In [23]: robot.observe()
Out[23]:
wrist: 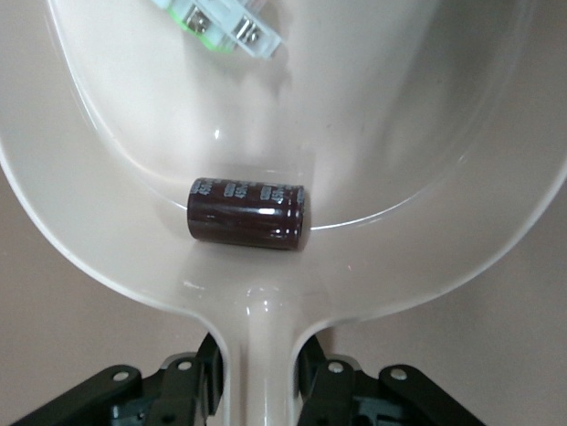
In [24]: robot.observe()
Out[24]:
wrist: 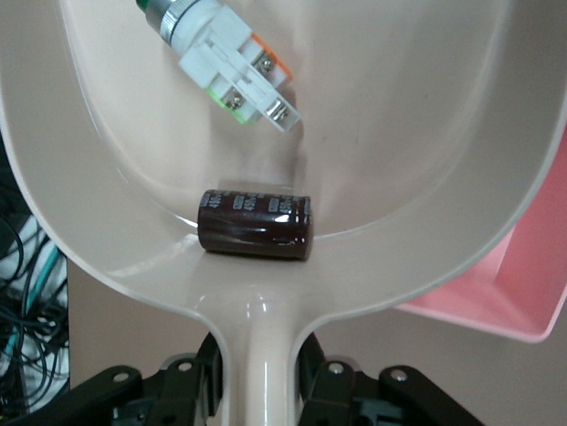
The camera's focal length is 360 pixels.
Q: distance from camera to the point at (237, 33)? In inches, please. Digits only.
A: 6.3
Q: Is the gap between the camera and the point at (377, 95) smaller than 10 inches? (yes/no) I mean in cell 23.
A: yes
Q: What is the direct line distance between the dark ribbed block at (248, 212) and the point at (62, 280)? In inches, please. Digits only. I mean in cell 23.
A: 5.3
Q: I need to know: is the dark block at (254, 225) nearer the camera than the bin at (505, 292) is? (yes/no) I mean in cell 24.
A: yes
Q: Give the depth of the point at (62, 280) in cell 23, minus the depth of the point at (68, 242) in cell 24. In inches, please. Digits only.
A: 2.9
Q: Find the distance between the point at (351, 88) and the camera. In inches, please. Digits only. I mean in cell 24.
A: 6.9
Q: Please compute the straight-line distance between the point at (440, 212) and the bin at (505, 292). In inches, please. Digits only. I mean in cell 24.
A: 11.1
